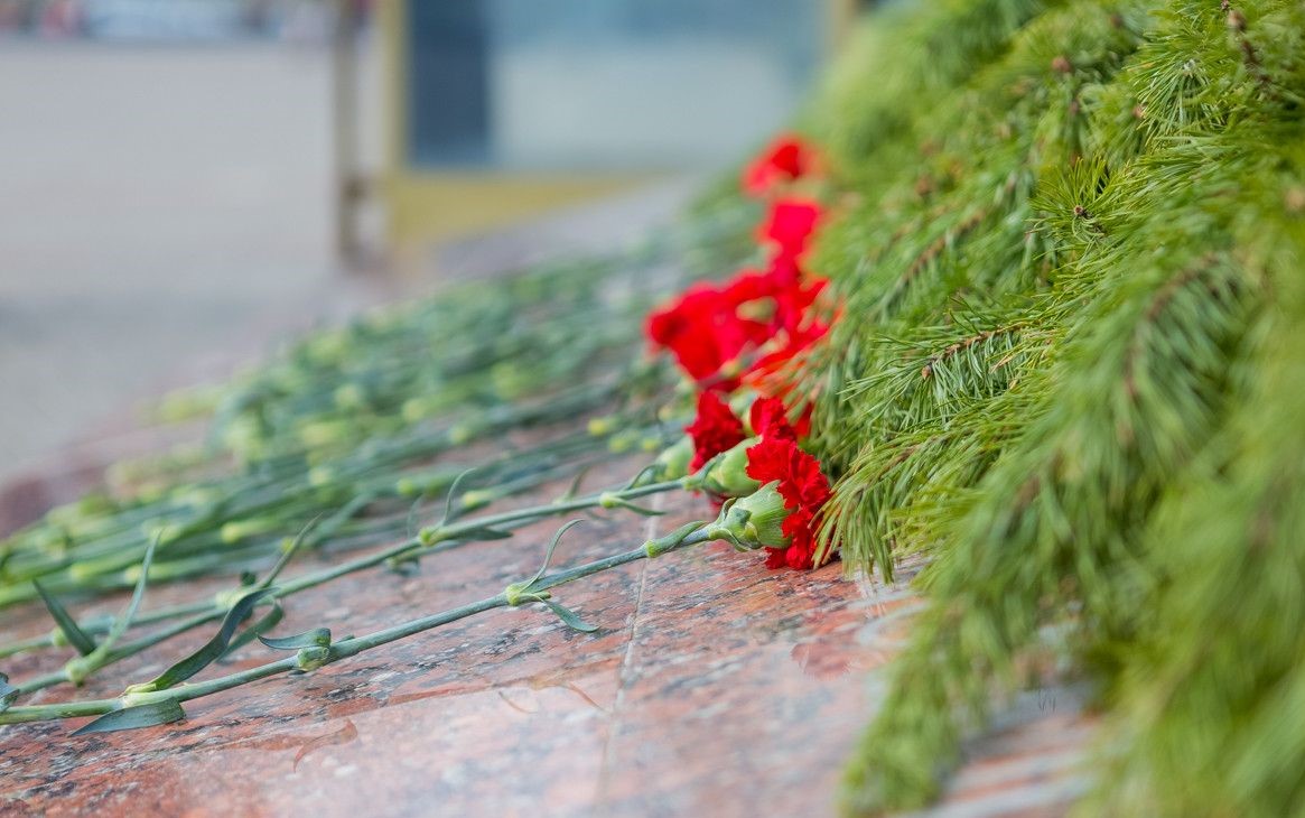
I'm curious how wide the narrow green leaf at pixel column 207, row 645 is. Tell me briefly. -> Roughly 0.8 cm.
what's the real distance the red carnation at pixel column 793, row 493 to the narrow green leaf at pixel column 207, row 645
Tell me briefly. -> ~25.9 cm
